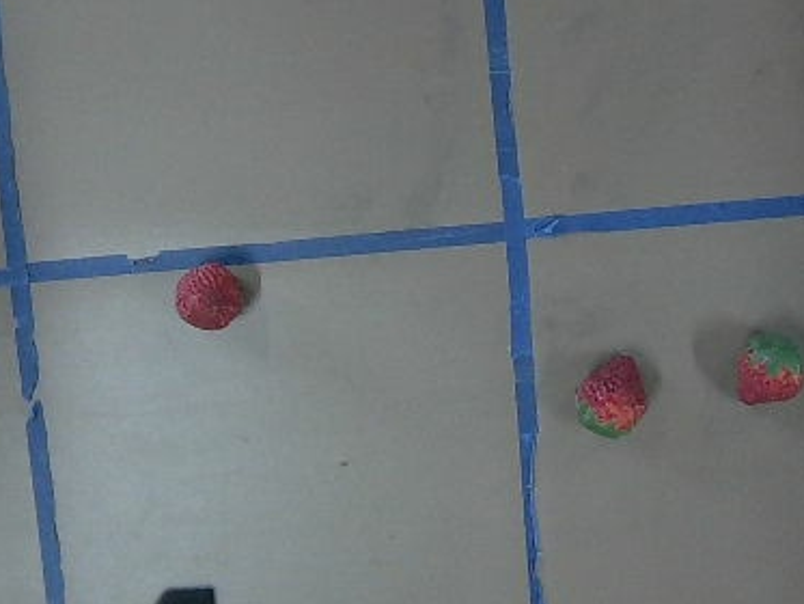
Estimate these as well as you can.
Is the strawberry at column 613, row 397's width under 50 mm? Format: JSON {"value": true}
